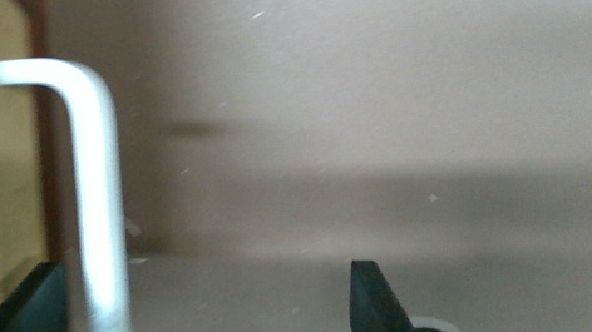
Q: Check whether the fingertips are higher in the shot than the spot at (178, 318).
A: yes
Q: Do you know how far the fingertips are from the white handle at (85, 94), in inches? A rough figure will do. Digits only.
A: 3
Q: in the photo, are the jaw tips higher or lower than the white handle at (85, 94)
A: lower
